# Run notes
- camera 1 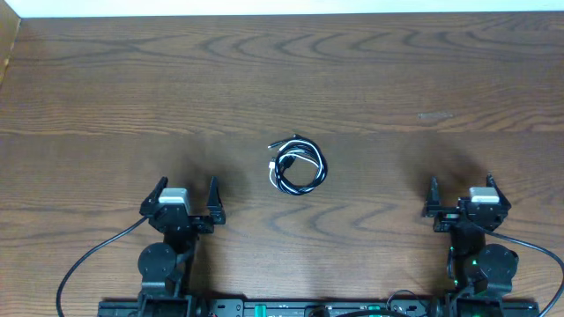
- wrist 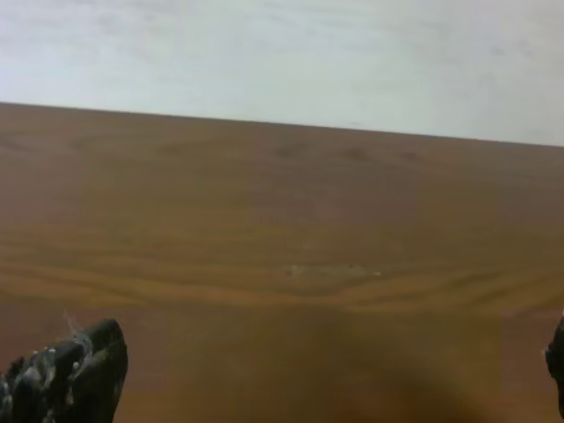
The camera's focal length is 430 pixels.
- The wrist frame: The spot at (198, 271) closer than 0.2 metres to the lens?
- no
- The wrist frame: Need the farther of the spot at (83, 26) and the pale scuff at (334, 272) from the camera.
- the spot at (83, 26)
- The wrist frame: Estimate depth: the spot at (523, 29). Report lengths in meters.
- 0.525 metres
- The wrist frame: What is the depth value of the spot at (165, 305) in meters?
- 0.321 metres
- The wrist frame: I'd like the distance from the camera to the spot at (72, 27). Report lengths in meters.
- 0.550 metres
